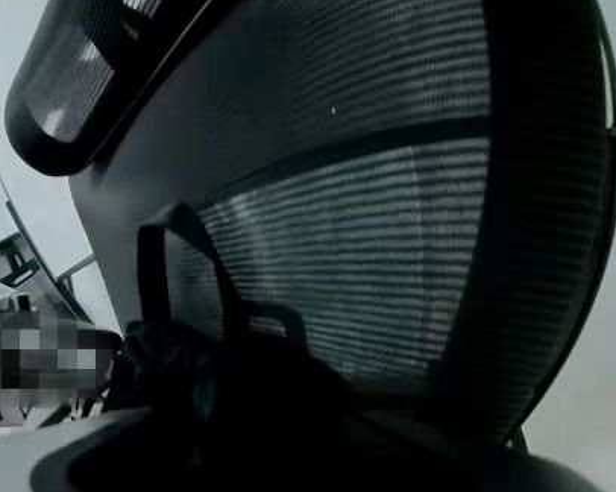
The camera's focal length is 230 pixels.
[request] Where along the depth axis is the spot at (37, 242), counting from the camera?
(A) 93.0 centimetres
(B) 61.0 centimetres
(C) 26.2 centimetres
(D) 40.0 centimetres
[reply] (D) 40.0 centimetres
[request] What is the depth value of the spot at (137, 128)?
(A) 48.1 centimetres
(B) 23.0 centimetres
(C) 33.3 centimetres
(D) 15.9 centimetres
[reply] (D) 15.9 centimetres
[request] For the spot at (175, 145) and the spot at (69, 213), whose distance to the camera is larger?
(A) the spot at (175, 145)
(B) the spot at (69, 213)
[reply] (B) the spot at (69, 213)
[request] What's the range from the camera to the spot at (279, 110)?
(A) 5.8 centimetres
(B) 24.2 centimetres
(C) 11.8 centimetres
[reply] (C) 11.8 centimetres
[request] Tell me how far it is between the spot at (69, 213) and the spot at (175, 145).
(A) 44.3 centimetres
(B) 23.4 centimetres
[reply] (A) 44.3 centimetres
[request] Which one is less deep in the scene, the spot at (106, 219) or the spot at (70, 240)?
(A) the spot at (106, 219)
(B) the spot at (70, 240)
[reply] (A) the spot at (106, 219)
